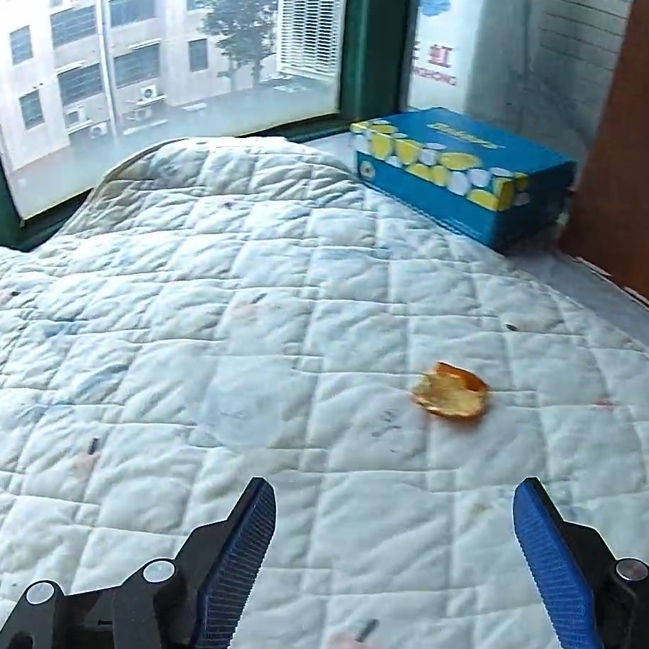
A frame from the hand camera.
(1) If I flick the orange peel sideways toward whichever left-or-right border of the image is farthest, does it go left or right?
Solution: Left.
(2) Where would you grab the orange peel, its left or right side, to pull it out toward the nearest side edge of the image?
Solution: Right.
